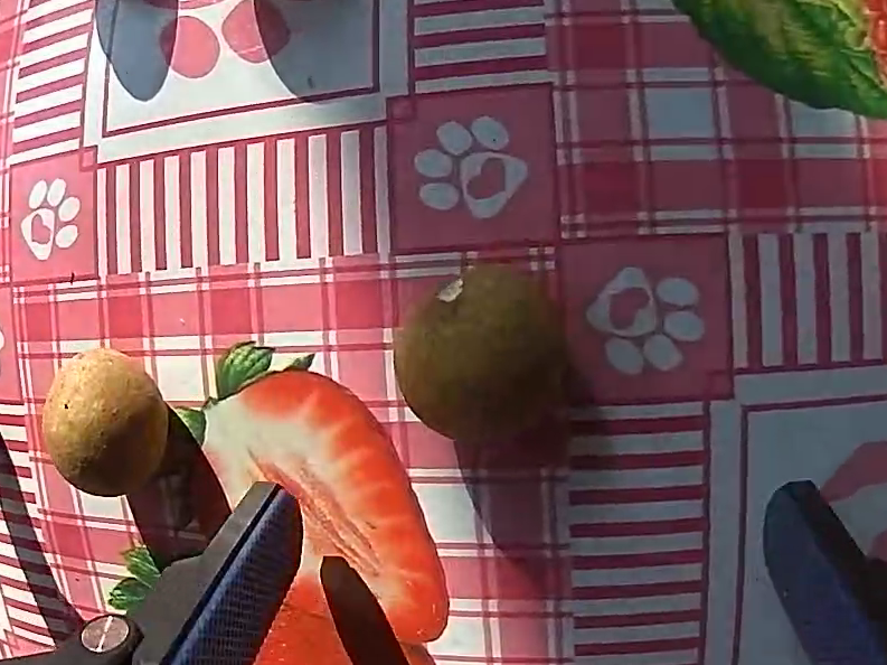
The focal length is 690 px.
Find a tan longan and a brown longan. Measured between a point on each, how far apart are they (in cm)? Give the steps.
Tan longan: at (104, 404), depth ≈ 10.5 cm
Brown longan: at (480, 353), depth ≈ 9.7 cm
Difference across the image ≈ 7.0 cm
Depth difference = 10.5 - 9.7 = 0.8 cm
Total distance = √(difference across the image² + depth difference²) = √(7.0² + 0.8²) = 7.0 cm
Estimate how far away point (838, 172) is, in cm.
11.3
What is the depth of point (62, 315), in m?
0.126
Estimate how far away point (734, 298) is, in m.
0.116
